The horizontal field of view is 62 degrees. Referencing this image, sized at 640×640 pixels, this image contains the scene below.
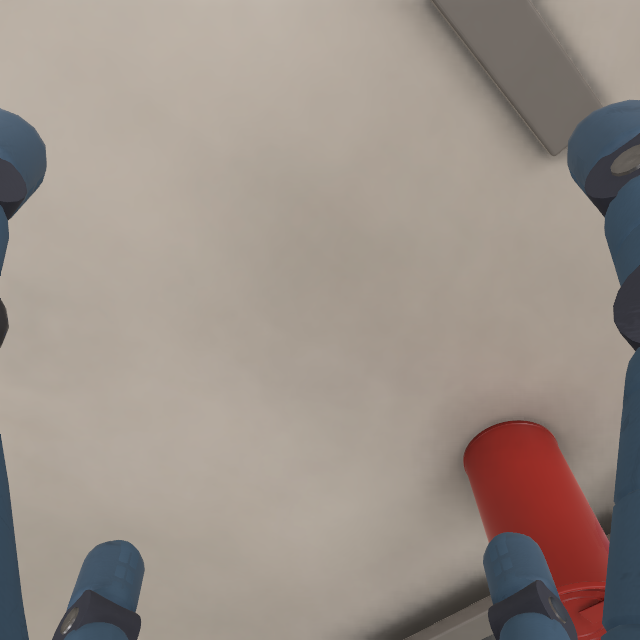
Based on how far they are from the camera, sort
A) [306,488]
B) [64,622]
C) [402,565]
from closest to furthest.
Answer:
[64,622] → [306,488] → [402,565]

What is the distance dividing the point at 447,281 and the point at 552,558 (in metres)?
0.156

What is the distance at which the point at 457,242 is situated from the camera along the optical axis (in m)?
0.296

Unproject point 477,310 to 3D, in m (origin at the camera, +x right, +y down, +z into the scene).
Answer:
(0.093, -0.006, 0.318)

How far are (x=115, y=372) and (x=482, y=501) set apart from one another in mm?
246

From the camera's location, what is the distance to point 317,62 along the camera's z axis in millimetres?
249

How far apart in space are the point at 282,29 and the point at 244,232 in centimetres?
10.1

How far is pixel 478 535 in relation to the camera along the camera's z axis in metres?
0.423

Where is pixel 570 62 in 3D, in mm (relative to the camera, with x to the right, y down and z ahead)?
(113, -117, 242)

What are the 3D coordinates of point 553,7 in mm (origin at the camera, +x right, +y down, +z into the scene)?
(104, -139, 238)

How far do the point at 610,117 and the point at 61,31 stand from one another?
242 millimetres

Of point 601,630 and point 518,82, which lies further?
point 601,630

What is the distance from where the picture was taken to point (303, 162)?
0.896 feet

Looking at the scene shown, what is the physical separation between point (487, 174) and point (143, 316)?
0.688 feet

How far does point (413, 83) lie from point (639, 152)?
18.9 cm

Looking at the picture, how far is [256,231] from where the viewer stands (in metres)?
0.292

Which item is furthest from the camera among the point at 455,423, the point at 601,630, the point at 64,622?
the point at 455,423

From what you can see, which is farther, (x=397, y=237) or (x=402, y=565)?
(x=402, y=565)

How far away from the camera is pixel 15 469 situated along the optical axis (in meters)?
0.385

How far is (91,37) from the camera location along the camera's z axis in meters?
0.244

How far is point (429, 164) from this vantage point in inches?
10.77

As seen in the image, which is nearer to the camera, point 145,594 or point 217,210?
point 217,210

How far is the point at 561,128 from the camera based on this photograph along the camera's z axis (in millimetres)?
257
